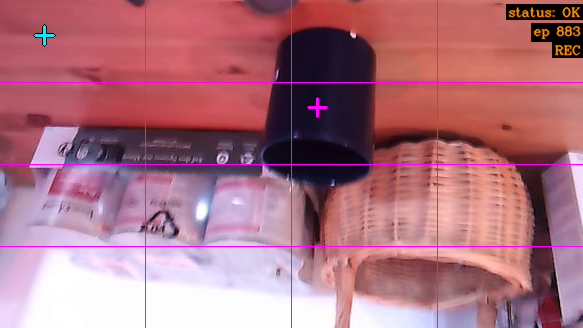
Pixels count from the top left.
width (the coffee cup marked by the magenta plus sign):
7.5cm.
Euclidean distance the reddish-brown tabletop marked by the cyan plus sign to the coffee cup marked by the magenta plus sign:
25.6cm.
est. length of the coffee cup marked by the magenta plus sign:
12.2cm.
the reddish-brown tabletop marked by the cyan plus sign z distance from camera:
45.1cm.
